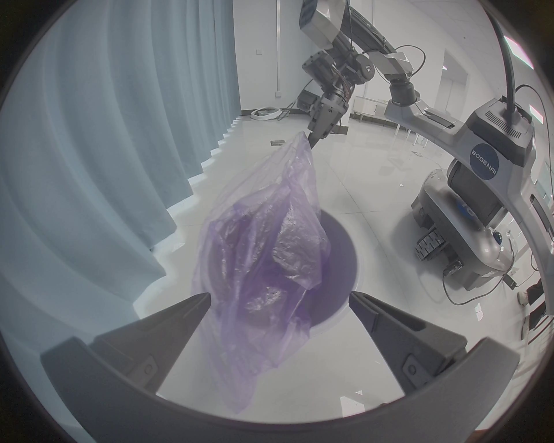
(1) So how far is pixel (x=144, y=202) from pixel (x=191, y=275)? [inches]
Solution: 10.3
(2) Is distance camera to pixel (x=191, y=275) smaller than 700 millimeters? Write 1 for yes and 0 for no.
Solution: 1
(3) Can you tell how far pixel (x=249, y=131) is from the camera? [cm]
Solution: 137.8
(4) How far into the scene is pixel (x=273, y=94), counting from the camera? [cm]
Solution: 183.6
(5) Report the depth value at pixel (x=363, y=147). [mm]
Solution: 1127
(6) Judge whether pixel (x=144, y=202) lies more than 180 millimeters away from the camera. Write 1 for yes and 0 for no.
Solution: 1
